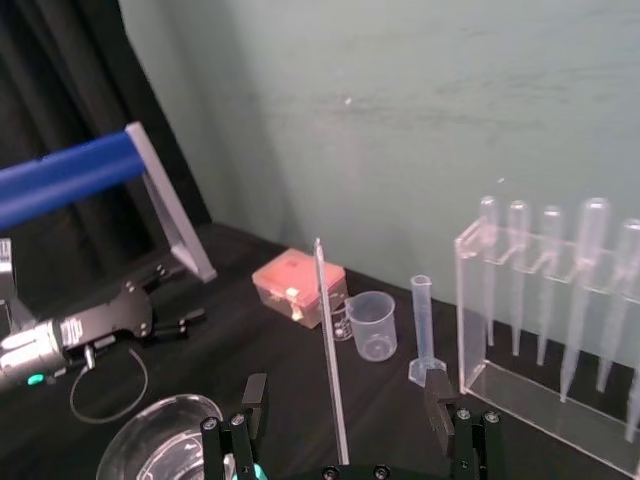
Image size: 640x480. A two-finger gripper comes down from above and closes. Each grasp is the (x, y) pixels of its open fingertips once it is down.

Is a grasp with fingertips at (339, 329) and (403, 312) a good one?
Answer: Yes

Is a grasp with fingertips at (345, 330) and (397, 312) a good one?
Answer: Yes

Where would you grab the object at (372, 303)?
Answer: [[343, 321], [402, 331]]

